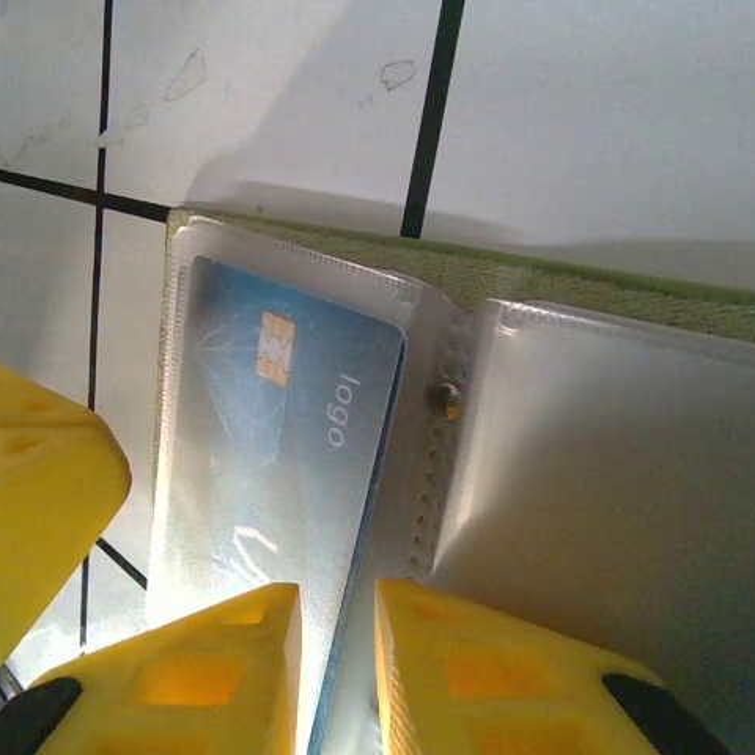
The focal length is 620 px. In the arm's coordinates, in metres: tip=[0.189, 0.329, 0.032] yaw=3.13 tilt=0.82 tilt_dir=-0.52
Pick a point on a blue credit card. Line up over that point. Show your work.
Blue credit card: at (288, 373)
Spot straight below the gripper: (373, 593)
Gap right in the image ≈ -0.016 m
Gap up in the image ≈ 0.035 m
Image right, in the arm's axes = (cos(yaw), sin(yaw)) = (cos(3.13), sin(3.13)) = (-1.000, 0.012)
Image up, in the arm's axes = (-sin(yaw), cos(yaw)) = (-0.012, -1.000)
Move = gap right * image right + gap up * image up = -0.016 * (-1.000, 0.012) + 0.035 * (-0.012, -1.000) = (0.016, -0.035) m
New position = tip + move = (0.189, 0.329) + (0.016, -0.035) = (0.205, 0.294) m
Distance to move = sqrt(0.016^2 + (-0.035)^2) = 0.038 m
Already lined up (within 0.02 m)? 0.038 >= 0.02, so no
